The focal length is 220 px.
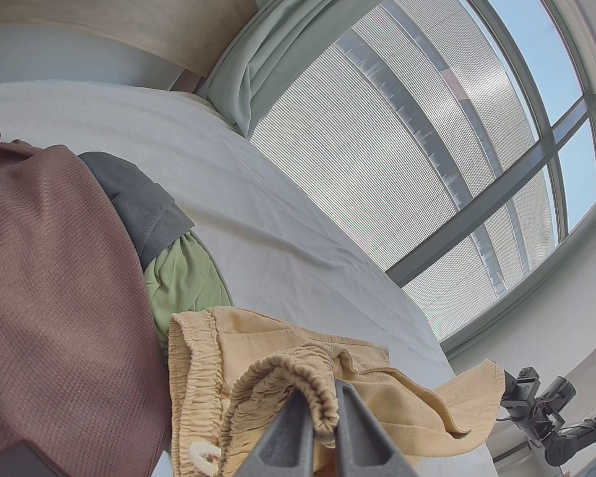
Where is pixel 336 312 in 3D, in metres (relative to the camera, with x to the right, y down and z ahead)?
(0.077, 0.150, 0.423)

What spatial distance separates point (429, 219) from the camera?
1278mm

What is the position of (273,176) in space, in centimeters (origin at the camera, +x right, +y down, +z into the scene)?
(-9.6, -24.1, 85.0)

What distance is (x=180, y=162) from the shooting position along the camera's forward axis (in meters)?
0.382

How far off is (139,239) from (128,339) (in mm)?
82

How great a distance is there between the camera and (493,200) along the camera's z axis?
3.567 feet

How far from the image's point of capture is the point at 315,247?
61.3cm

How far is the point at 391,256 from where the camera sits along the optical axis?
4.623 ft

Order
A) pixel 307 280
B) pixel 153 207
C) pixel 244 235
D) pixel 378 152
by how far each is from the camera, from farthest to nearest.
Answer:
pixel 378 152 > pixel 307 280 > pixel 244 235 > pixel 153 207

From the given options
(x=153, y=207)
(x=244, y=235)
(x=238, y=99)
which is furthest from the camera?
(x=238, y=99)

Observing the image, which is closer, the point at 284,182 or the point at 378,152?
the point at 284,182

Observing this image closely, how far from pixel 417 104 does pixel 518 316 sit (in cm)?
191.2

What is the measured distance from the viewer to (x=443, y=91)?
929mm

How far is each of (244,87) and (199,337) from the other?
98.1 centimetres

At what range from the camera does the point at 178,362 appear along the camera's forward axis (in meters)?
0.135

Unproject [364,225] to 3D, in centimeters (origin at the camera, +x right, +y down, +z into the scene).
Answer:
(40.3, -8.7, 129.7)

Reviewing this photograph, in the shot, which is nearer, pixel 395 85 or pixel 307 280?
pixel 307 280

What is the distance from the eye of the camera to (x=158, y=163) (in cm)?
32.4

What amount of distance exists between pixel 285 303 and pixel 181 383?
211 mm

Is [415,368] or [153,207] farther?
[415,368]

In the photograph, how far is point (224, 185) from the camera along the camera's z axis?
454mm

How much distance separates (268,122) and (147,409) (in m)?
1.147

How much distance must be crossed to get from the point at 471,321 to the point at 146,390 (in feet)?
7.305
